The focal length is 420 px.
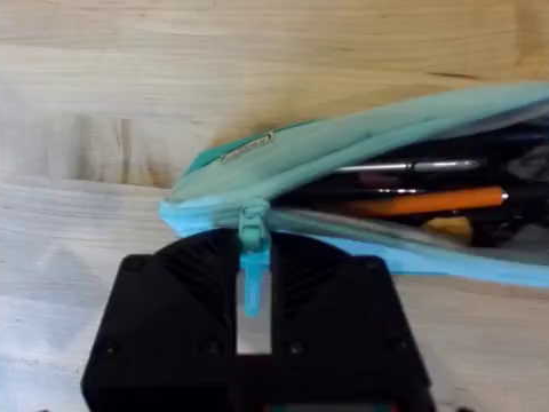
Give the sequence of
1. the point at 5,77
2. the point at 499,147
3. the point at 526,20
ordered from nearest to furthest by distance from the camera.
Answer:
the point at 499,147 < the point at 526,20 < the point at 5,77

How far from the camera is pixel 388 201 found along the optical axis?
0.234 metres

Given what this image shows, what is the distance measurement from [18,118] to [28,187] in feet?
0.163

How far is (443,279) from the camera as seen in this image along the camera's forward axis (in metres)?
0.276

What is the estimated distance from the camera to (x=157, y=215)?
0.286 m

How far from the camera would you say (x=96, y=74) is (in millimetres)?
284

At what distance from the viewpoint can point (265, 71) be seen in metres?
0.276

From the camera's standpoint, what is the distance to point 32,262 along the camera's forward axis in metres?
0.294

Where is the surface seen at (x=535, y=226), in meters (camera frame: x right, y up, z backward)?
(0.143, -0.011, -0.239)

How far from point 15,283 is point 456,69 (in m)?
0.336

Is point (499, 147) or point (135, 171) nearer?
point (499, 147)

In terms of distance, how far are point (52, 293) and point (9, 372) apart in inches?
2.76

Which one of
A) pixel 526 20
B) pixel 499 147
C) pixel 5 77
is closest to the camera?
pixel 499 147

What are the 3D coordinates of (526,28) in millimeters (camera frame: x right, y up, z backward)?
(154, 109, -264)

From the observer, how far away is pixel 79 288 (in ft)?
0.962

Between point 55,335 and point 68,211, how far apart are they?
92 millimetres

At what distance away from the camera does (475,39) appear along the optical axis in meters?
0.266

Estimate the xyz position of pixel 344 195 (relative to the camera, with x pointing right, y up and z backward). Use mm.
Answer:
(39, 6, -237)

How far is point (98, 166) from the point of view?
0.287m

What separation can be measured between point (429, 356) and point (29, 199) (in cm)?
29.6

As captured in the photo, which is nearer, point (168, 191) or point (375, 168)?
point (375, 168)

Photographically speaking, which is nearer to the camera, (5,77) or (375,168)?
(375,168)

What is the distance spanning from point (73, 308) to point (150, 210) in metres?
0.092
